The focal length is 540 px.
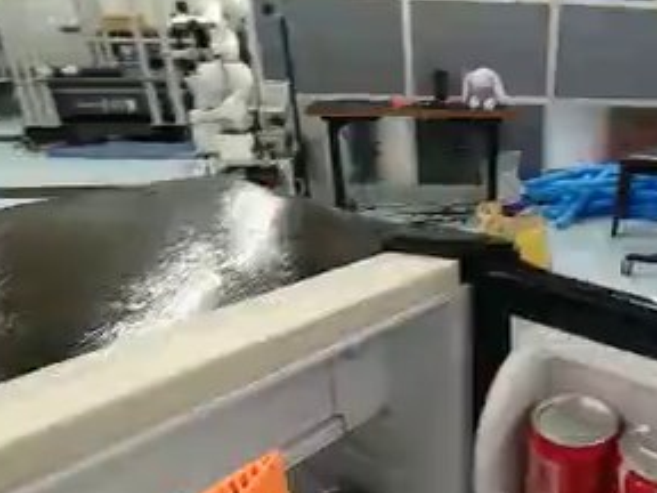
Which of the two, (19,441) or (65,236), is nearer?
(19,441)

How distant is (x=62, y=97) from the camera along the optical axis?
5724mm

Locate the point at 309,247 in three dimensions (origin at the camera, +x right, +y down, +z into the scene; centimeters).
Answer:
(-1.2, 0.2, 42.7)

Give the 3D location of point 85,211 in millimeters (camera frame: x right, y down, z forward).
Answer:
(-192, -23, 548)

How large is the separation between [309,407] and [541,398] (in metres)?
0.190

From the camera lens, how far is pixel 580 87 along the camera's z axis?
3.380 metres

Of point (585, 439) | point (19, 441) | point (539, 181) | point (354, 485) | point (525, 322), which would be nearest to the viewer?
point (19, 441)

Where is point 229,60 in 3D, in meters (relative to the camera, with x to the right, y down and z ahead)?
(-0.389, -0.791, 2.822)

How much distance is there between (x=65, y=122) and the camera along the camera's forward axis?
578.8 centimetres

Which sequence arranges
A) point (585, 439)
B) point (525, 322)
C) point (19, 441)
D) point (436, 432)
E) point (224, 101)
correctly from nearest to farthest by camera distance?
point (19, 441), point (585, 439), point (525, 322), point (436, 432), point (224, 101)

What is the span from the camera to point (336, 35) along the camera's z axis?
10.729 feet

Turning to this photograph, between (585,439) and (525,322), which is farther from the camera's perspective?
(525,322)

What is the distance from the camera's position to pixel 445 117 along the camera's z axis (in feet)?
9.821

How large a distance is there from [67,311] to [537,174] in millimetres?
3579

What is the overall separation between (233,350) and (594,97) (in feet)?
12.125

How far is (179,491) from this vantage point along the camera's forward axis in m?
0.379

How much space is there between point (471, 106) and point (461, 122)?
0.338ft

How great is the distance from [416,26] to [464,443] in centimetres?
324.4

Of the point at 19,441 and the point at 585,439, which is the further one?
the point at 585,439

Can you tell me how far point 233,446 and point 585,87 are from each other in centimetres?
360.4

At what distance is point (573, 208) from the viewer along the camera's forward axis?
10.248 ft

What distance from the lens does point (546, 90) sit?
11.135ft

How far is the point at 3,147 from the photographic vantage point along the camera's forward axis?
598.6 centimetres
